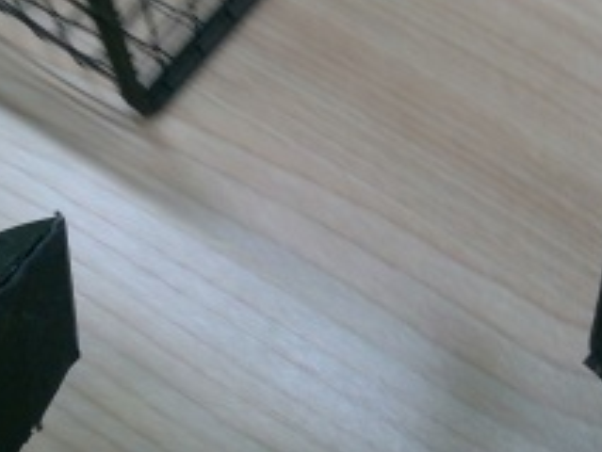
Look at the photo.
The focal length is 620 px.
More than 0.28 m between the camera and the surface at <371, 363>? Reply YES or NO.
NO
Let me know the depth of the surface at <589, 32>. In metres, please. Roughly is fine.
Its depth is about 0.16 m.
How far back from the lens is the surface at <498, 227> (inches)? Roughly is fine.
That's 6 in.
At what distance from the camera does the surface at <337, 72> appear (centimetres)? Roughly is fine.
Estimated at 15 cm.
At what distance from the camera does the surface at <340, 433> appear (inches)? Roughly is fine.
It's roughly 5 in from the lens.
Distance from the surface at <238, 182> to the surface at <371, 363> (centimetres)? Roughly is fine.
5 cm or so.
